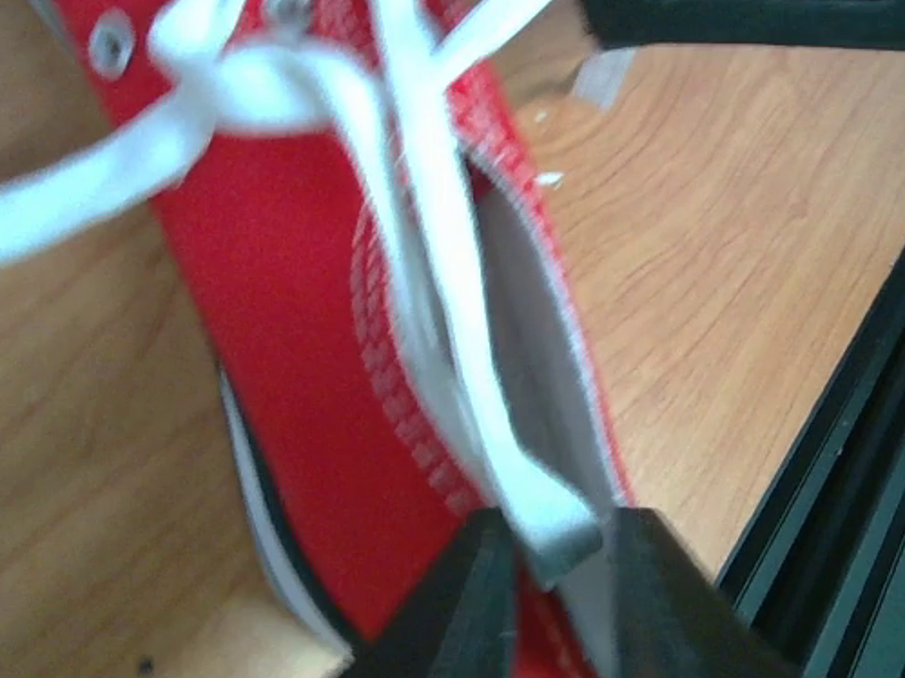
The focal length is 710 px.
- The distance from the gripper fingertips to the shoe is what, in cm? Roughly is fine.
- Roughly 9 centimeters.
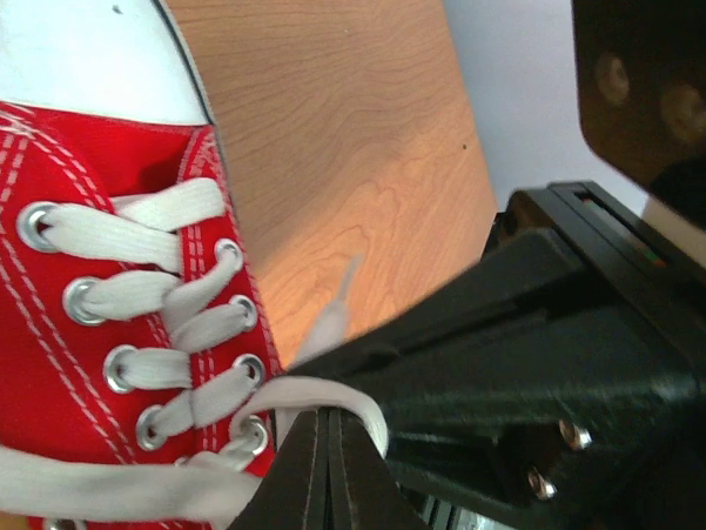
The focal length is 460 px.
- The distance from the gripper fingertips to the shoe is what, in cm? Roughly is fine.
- Roughly 5 centimeters.
